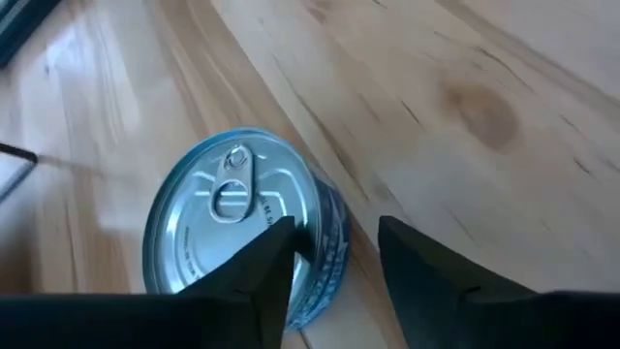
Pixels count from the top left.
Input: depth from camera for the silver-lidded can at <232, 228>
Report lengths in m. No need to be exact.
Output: 0.12
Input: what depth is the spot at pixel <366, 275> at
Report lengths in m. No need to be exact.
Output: 0.13
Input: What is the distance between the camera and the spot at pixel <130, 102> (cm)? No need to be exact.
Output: 23
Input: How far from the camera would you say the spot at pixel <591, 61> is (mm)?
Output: 112
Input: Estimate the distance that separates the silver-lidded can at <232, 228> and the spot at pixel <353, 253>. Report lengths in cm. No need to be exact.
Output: 5
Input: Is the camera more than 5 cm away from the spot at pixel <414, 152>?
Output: yes
